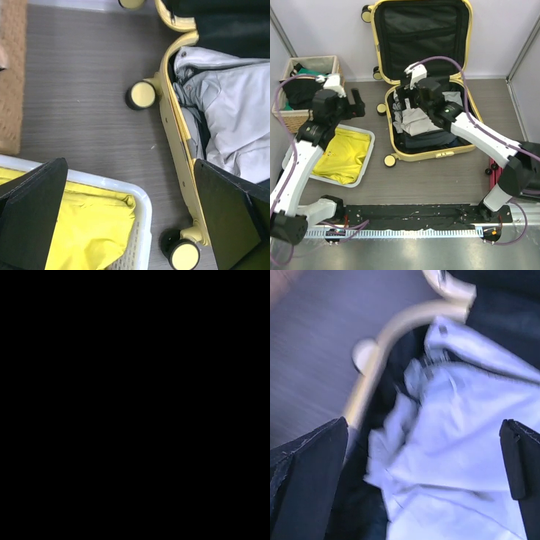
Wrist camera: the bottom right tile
* **axial distance tip to the garment at 486,437 (inches):** 3.4
* **hand lateral shift for the garment at 486,437 (inches):** right: 2.7
